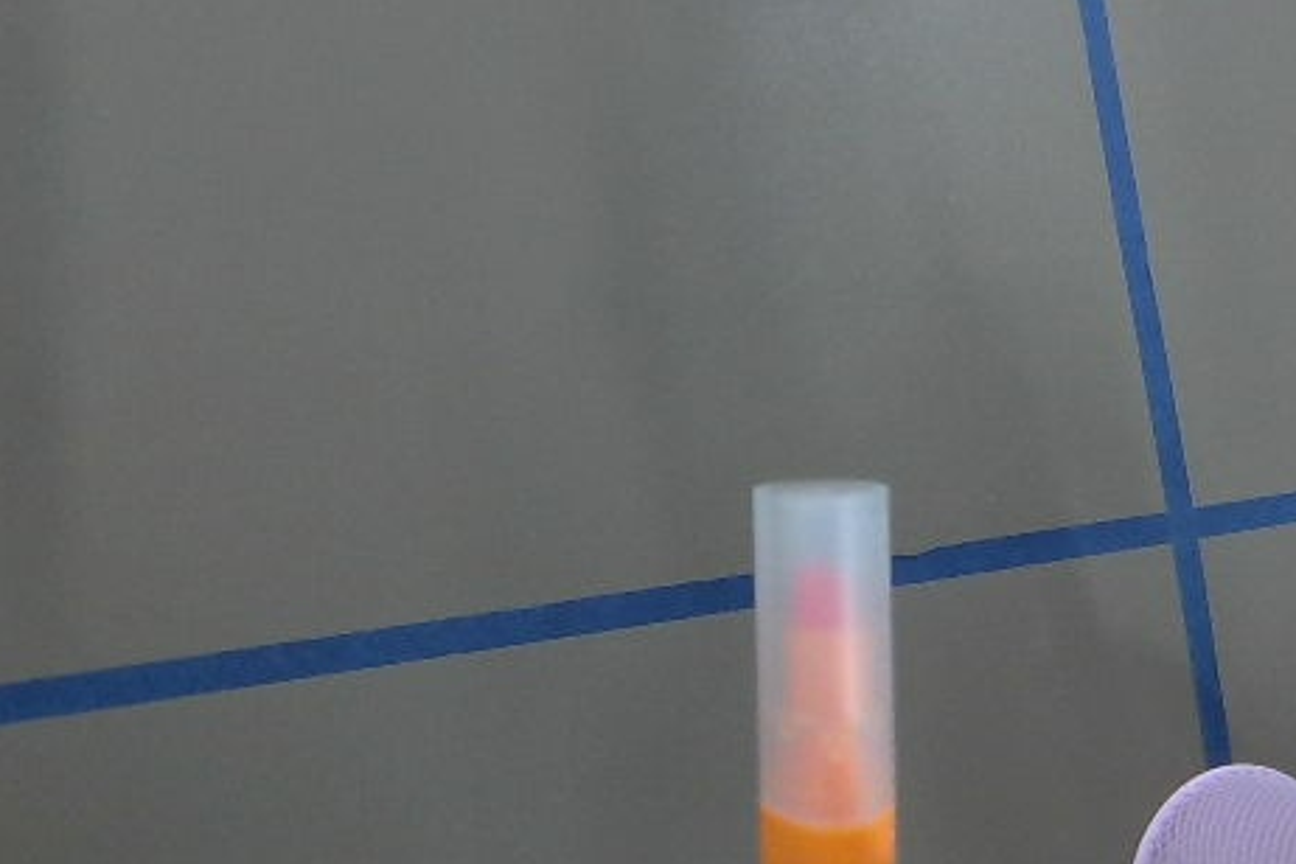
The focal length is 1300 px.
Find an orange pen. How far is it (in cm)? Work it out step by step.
Location: (823, 534)
Opposite edges: (757, 700), (889, 697)
Size in pixels = √((889 - 757)² + (700 - 697)²) = 132 px
Real size ≈ 1.7 cm
Distance = focal length · real size / size in pixels = 1300 · 1.7 / 132 = 16.7 cm
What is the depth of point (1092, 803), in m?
0.403
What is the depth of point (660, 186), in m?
0.397
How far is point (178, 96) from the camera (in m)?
0.365
